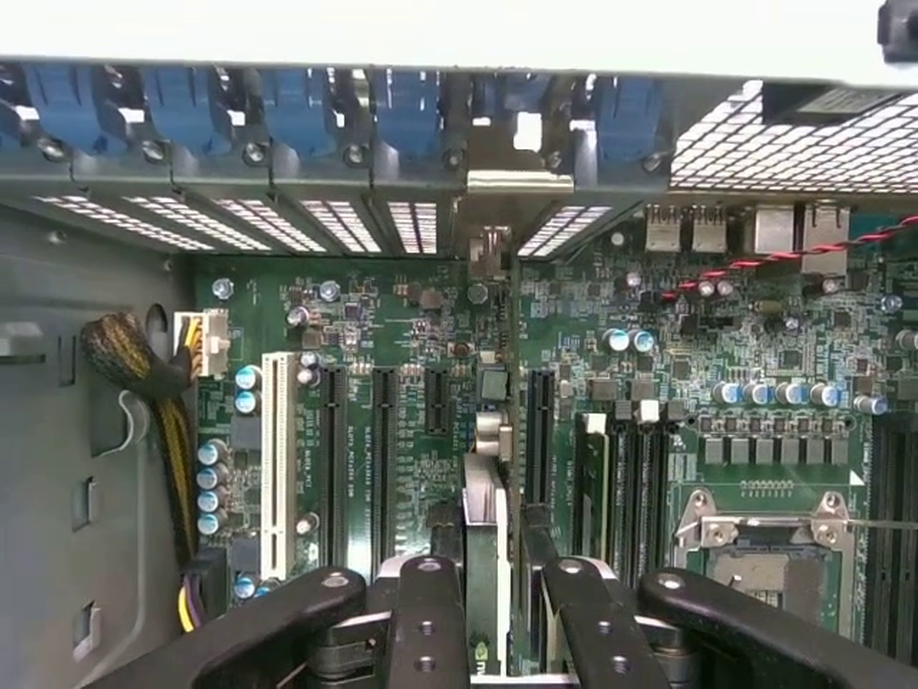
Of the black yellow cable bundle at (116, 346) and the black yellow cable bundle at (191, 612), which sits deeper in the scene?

The black yellow cable bundle at (191, 612).

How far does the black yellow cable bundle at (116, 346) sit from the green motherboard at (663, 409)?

Approx. 18.4 cm.

